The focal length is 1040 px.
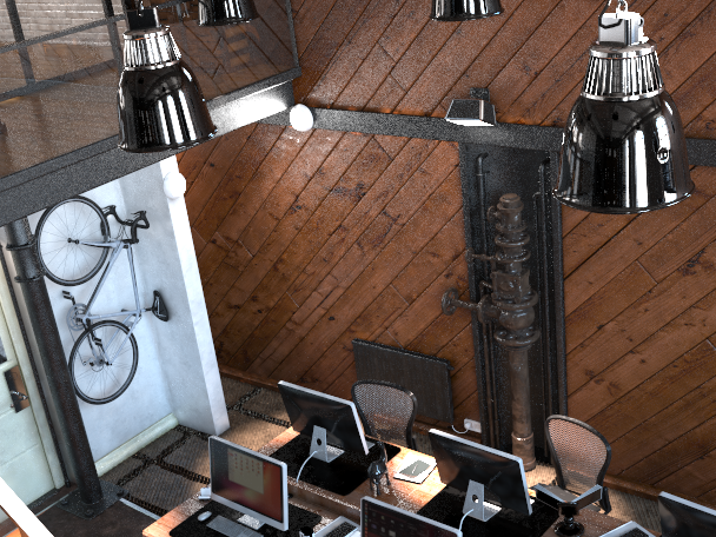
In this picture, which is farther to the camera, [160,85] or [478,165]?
[478,165]

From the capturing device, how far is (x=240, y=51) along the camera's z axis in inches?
316

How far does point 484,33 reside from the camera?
7.40m

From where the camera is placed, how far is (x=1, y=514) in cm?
436

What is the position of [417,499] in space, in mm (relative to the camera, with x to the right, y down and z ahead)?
(409, 1589, 7083)

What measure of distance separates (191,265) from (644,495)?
13.8ft

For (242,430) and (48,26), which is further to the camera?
(242,430)

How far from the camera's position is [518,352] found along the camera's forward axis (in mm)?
8080

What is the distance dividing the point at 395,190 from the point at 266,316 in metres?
2.24

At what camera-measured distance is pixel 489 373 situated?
8.54 m

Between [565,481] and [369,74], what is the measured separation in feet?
11.2

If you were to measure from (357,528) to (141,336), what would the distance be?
3.43 metres

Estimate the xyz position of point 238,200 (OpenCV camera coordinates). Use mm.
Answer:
(-1089, -613, 9614)

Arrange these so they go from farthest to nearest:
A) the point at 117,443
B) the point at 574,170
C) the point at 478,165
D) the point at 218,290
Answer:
the point at 218,290 > the point at 117,443 > the point at 478,165 > the point at 574,170

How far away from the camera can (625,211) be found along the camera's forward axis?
3.23m

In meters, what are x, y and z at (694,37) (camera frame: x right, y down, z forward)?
(2.08, -1.43, 6.51)

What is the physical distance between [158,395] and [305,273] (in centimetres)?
181

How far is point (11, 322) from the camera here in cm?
848

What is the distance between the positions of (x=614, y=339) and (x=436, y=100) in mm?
2215

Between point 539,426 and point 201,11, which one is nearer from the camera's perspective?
point 201,11

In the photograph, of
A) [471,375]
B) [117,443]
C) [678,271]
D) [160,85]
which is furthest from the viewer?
[117,443]

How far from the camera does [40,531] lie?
167 inches

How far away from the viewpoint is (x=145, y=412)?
9.61 m
